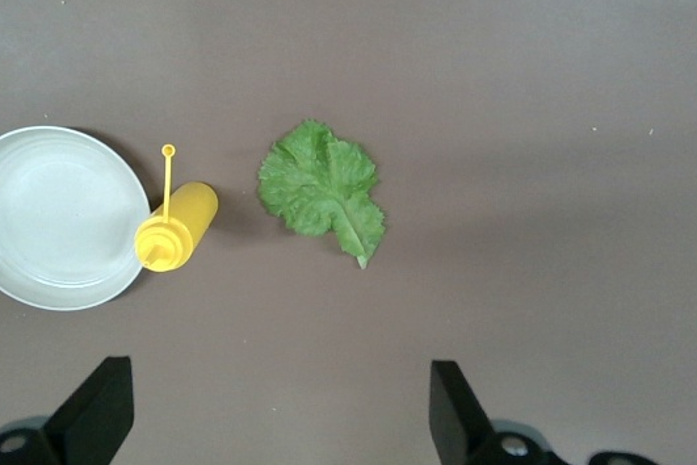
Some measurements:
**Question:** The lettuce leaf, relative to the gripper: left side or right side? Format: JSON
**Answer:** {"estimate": "right"}

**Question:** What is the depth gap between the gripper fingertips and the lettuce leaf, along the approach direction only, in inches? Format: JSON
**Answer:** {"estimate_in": 14.9}

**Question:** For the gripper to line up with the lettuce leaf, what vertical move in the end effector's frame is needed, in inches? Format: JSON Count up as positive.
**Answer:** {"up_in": 0.5}

